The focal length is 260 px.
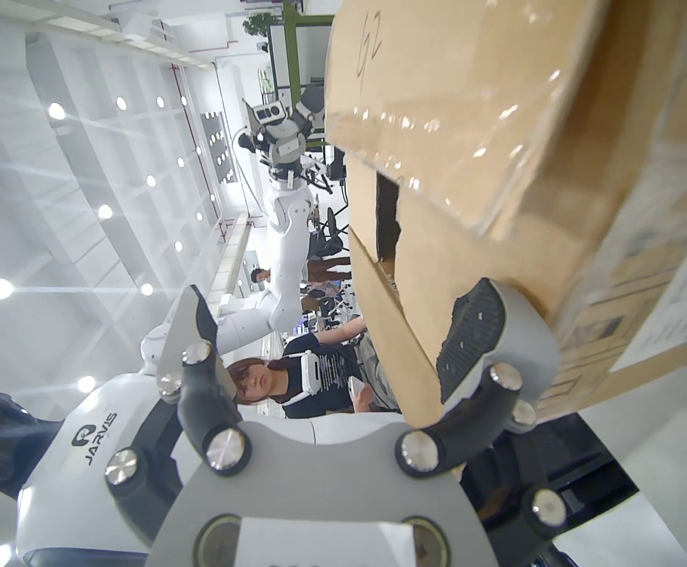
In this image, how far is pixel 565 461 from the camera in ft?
0.70

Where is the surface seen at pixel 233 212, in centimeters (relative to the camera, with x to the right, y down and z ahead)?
(-285.8, -174.0, 720.8)

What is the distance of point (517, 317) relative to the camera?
0.251 feet

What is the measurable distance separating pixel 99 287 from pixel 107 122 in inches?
116.33

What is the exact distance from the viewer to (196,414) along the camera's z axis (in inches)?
2.55

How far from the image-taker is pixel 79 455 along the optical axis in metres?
0.30

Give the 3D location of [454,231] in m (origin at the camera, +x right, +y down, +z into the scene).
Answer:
(0.060, -0.021, 0.126)

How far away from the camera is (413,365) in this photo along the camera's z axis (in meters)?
0.20

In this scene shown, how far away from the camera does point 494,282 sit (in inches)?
3.51

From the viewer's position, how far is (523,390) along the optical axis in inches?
2.90

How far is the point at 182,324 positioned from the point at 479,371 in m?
0.10

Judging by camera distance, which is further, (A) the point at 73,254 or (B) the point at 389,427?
(A) the point at 73,254

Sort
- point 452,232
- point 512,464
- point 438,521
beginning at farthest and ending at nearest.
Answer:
point 452,232
point 512,464
point 438,521

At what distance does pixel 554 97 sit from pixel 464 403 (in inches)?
3.20

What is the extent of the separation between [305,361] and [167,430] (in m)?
1.04

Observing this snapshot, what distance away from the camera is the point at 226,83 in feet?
19.61

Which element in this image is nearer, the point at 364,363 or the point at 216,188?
the point at 364,363

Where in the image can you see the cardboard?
(472, 177)
